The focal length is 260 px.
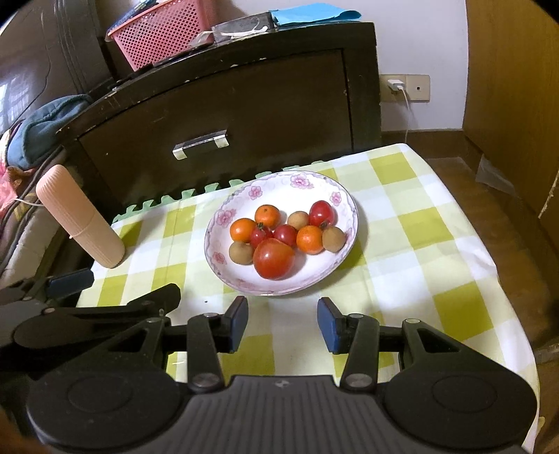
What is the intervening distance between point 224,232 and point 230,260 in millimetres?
44

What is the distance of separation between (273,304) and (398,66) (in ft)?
2.438

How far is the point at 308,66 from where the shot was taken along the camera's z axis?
28.2 cm

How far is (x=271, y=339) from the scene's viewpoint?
0.817 ft

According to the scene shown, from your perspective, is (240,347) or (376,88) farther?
(376,88)

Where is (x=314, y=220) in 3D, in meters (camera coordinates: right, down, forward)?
(0.038, -0.024, 0.294)

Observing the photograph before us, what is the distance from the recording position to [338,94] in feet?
1.022

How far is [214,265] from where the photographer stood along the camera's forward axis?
0.284m

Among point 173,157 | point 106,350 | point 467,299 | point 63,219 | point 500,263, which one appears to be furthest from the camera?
point 500,263

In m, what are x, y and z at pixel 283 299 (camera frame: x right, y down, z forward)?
(0.003, 0.061, 0.274)

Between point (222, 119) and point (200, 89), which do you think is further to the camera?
point (222, 119)

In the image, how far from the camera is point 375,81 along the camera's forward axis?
0.290 m

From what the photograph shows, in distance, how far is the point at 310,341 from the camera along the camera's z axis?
0.785ft

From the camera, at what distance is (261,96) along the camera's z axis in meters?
0.316

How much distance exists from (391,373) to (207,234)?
0.255 m

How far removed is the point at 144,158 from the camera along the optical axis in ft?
1.249

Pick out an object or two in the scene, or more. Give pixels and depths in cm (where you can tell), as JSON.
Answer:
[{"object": "dark drawer cabinet", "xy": [217, 101], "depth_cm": 31.9}, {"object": "wooden floor", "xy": [506, 217]}, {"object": "ribbed pink cylinder", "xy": [80, 217], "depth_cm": 28.2}, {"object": "large red tomato", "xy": [273, 258], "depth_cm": 26.0}, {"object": "white floral plate", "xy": [342, 195], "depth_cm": 29.9}]

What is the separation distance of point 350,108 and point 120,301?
43.2 cm
